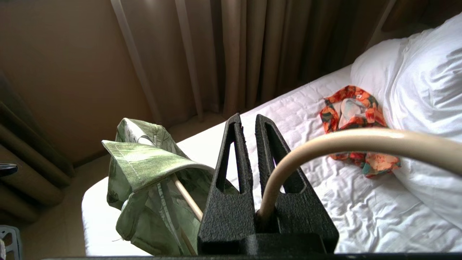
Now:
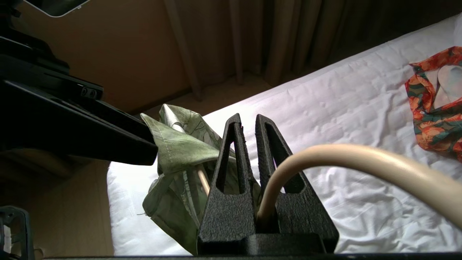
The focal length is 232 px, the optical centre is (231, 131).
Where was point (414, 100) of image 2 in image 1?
[326, 124]
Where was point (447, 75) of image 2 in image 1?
[344, 105]
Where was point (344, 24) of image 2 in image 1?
[284, 69]
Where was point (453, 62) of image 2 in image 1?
[350, 96]
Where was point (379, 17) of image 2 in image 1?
[310, 63]
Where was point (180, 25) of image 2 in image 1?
[146, 74]
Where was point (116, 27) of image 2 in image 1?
[87, 77]
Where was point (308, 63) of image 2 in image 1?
[260, 101]
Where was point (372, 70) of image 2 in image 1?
[297, 104]
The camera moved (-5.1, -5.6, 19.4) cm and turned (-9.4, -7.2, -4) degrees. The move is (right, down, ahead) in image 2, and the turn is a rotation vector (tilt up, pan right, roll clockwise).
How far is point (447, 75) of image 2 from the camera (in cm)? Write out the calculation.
In image 1: (344, 105)
Lens distortion: too large to triangulate
Depth ≈ 72.8 cm
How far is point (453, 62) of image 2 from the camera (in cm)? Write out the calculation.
In image 1: (350, 96)
Lens distortion: too large to triangulate
Depth ≈ 74.2 cm
